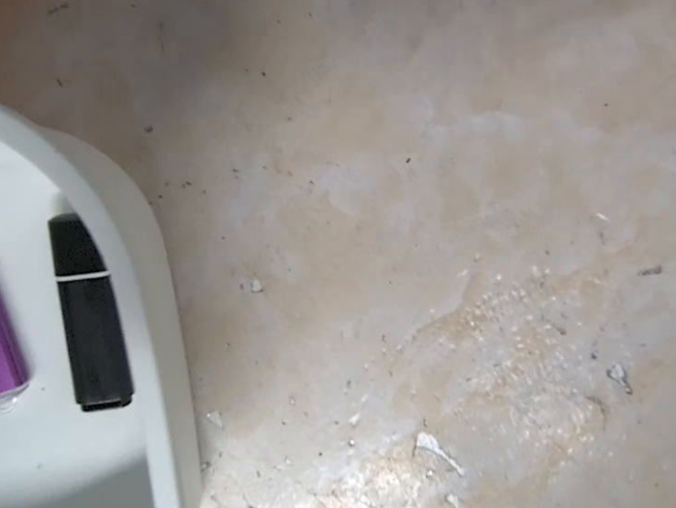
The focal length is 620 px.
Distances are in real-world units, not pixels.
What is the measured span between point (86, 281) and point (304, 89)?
0.276 feet

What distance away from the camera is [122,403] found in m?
0.195

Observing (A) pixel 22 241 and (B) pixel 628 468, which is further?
(B) pixel 628 468

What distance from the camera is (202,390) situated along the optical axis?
0.202m

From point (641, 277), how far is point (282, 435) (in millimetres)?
126

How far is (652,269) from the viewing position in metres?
0.202

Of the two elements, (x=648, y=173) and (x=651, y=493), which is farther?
(x=651, y=493)

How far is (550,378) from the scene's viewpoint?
8.14 inches

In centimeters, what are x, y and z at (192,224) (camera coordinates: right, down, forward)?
(-4.6, -0.9, 19.2)

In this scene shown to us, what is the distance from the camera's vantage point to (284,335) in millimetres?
200

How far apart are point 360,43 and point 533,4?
0.174ft

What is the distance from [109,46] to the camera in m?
0.180

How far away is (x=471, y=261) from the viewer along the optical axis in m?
0.198

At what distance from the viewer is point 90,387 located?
189 mm

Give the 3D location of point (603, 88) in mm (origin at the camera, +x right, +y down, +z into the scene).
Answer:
(81, -48, 190)

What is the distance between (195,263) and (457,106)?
9.3 cm

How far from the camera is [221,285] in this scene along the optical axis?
196 millimetres

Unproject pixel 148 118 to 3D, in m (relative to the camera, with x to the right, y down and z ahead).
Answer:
(-0.058, -0.039, 0.185)

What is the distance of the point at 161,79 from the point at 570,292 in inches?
5.63

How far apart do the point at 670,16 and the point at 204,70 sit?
0.142 meters

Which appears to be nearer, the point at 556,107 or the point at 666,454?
the point at 556,107
